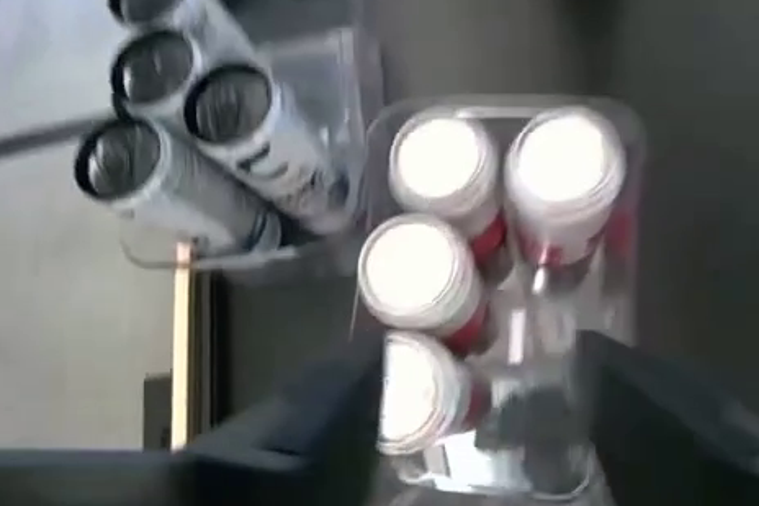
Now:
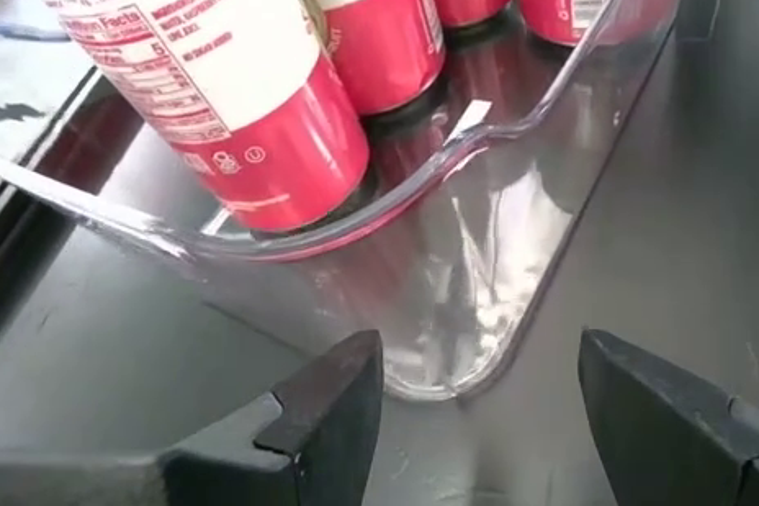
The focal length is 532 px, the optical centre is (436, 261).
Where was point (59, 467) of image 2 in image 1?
on the gripper
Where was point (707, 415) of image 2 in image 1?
on the gripper
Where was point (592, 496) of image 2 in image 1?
out of view
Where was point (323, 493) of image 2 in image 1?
on the gripper
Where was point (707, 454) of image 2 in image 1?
on the gripper
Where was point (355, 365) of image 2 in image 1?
on the gripper
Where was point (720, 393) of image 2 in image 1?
on the gripper
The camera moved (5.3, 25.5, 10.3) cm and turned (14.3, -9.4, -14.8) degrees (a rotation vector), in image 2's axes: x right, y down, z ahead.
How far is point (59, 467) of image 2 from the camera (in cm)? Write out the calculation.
Same point in image 1: it moves with the camera, so can't triangulate
Depth ≈ 3.4 cm
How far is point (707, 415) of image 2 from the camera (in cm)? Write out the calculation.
Same point in image 1: it moves with the camera, so can't triangulate
Depth ≈ 6.8 cm
